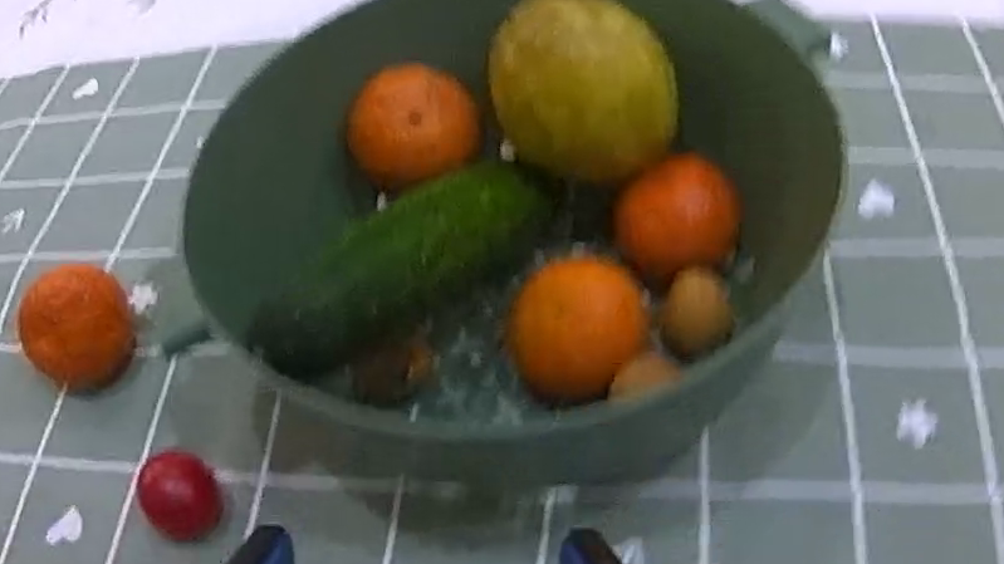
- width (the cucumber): 0.03 m
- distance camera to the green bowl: 0.32 m
